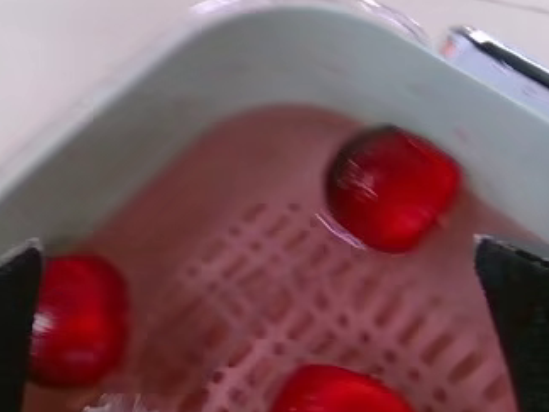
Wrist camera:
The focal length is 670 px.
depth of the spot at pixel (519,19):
25 cm.
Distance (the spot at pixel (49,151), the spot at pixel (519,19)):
19 cm.
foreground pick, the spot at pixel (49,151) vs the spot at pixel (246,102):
The spot at pixel (49,151).
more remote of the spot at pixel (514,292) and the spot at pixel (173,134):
The spot at pixel (173,134).
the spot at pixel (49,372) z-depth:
14 cm.
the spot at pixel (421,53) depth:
16 cm.
